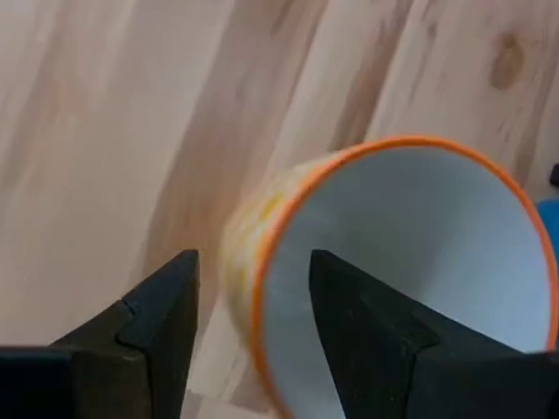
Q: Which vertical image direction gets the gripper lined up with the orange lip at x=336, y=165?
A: Up.
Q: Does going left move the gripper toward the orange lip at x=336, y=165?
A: No.
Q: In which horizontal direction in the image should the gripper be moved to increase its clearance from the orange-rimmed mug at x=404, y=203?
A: Left.
